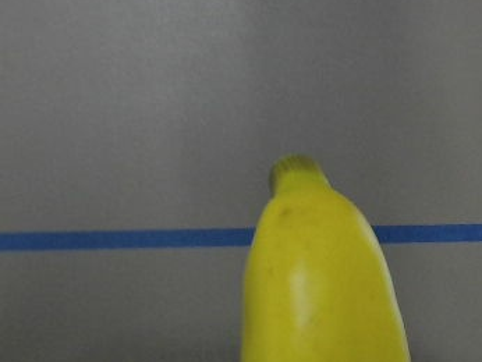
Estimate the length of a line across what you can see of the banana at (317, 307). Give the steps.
Real size ≈ 3.0 cm
Endpoints: (244, 307), (397, 307)
Size in pixels = 397 − 244 = 153 px
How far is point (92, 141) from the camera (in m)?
0.381
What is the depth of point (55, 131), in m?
0.381
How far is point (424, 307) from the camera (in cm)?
36.2
